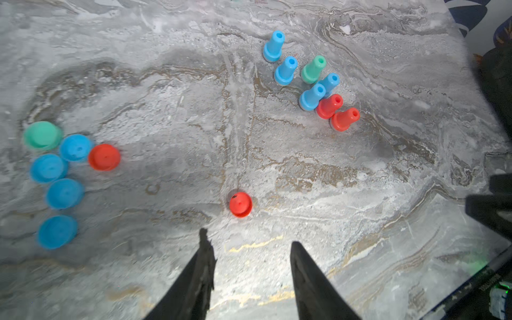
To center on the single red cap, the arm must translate left.
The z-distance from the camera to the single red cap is 205 millimetres.
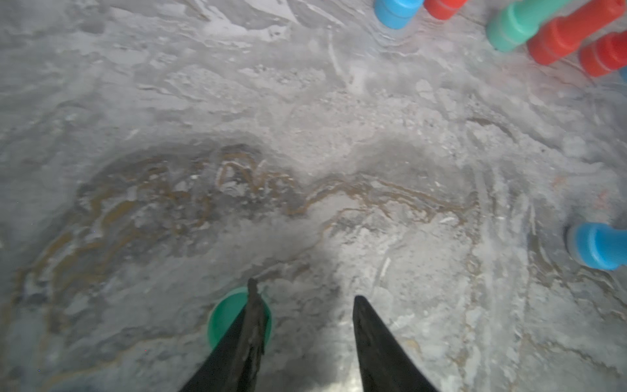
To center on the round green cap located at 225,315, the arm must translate left.
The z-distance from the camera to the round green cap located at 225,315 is 92 millimetres.
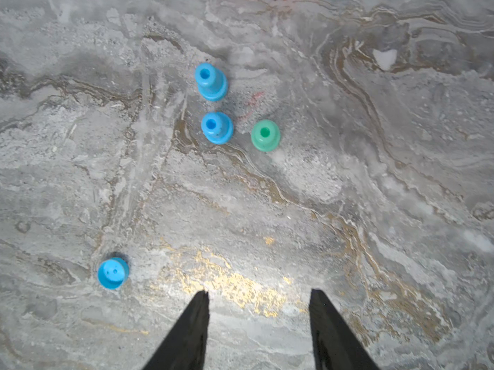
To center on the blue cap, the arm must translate left.
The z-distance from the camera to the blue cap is 225 millimetres.
